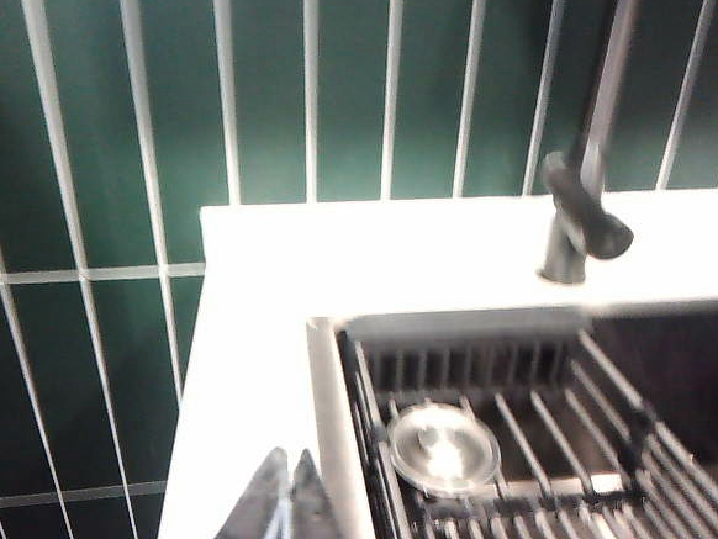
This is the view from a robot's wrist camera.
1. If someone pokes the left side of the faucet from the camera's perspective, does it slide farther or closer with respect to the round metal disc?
Farther.
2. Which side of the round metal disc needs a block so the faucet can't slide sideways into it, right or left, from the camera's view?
Right.
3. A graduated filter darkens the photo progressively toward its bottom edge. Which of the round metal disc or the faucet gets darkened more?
The round metal disc.
